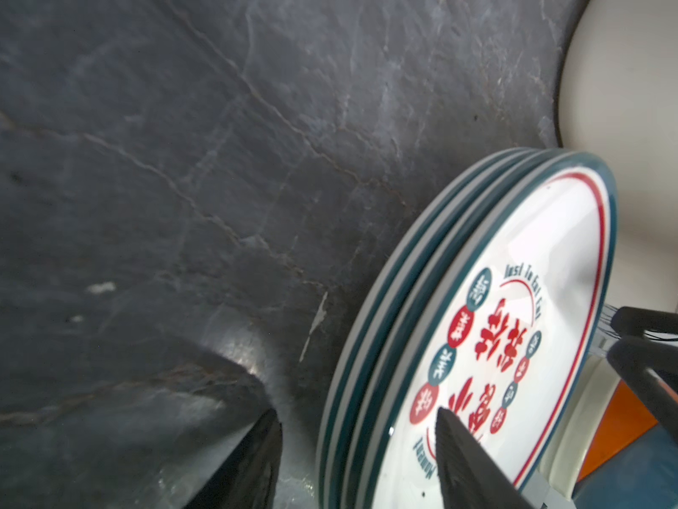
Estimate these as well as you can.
How far are the surface at x=370, y=318 and the surface at x=361, y=239 from each other? Give it in inches. Number only.
1.3
i need the depth for the surface at x=370, y=318
Give it in inches. Number only.
3.2
The surface at x=300, y=400 — depth? Give it in inches. Number only.
4.3
Does the surface at x=361, y=239 appear deeper in the image than the surface at x=32, y=85? (Y/N)
Y
